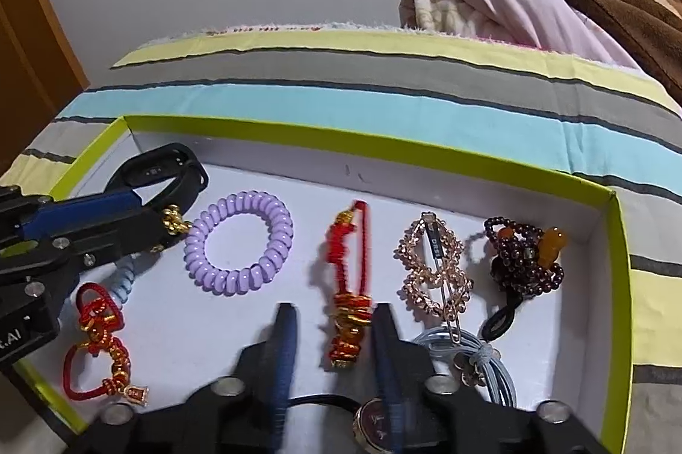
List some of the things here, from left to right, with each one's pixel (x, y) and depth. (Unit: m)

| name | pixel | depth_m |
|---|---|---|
| red braided bracelet | [100, 315] | 0.133 |
| purple spiral hair tie | [278, 217] | 0.165 |
| red braided bracelet | [353, 312] | 0.127 |
| beaded hair clip | [455, 287] | 0.136 |
| dark red beaded bracelet | [525, 264] | 0.118 |

